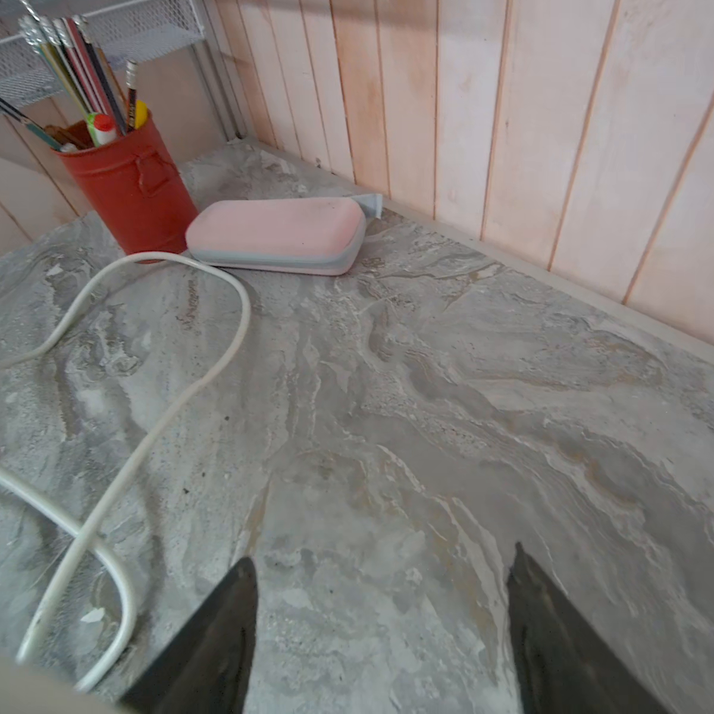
To get the tool pointing straight at the pink case at (280, 234), which way do I go and by how much? Answer in a sentence.
Answer: That's 101 mm to the left and 15 mm up.
Distance the end effector must still advance to draw level with the pink case at (280, 234)? Tell me briefly.
Answer: Looks like 311 mm.
